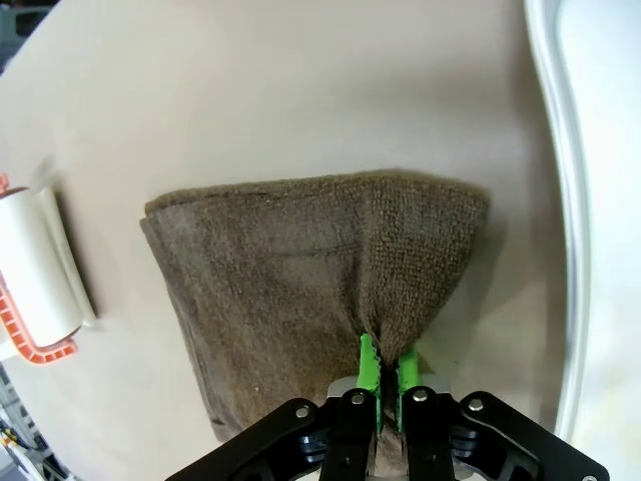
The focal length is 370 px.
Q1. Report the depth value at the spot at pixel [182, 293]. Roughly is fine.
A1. Roughly 179 millimeters

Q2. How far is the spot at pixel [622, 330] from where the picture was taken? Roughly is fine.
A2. Roughly 112 millimeters

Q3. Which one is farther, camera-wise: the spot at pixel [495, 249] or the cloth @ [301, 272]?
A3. The cloth @ [301, 272]

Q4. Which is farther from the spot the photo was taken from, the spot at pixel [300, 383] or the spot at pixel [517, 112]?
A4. The spot at pixel [300, 383]

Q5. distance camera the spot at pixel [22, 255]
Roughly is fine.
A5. Roughly 189 millimeters

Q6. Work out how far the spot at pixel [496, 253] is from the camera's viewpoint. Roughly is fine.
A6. Roughly 124 millimeters

